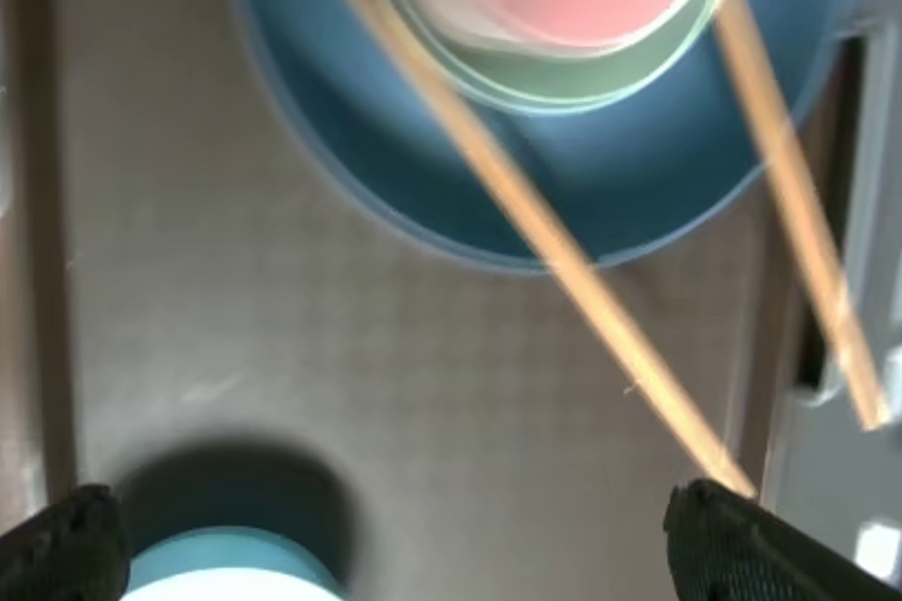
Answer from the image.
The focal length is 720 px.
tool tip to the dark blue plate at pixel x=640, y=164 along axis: 17.5 centimeters
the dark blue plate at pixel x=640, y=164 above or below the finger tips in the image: Above
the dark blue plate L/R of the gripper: Right
